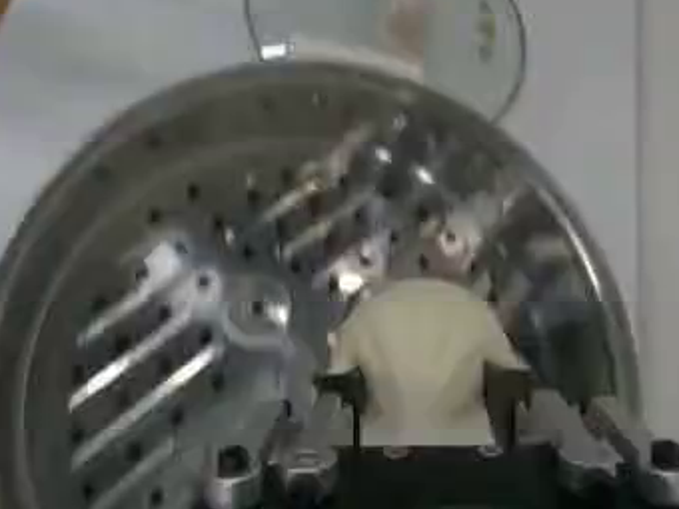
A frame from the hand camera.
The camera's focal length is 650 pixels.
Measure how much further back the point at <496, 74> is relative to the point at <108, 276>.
around 27.8 cm

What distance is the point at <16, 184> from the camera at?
around 49.8 cm

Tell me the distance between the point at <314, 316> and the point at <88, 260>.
around 12.0 cm

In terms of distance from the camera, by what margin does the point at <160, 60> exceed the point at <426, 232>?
around 16.9 cm

